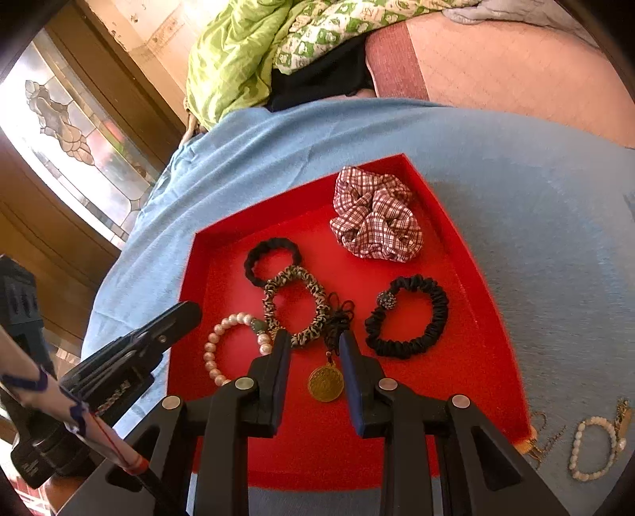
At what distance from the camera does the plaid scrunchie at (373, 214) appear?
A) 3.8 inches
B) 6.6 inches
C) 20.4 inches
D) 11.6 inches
B) 6.6 inches
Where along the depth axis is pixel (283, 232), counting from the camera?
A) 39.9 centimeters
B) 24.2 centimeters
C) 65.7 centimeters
B) 24.2 centimeters
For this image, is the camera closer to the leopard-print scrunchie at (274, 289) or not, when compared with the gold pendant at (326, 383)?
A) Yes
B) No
B) No
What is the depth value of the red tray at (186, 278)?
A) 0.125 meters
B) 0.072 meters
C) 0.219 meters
C) 0.219 meters
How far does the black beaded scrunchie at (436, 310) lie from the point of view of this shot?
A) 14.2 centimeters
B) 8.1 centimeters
A) 14.2 centimeters
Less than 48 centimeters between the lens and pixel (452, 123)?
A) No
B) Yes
B) Yes
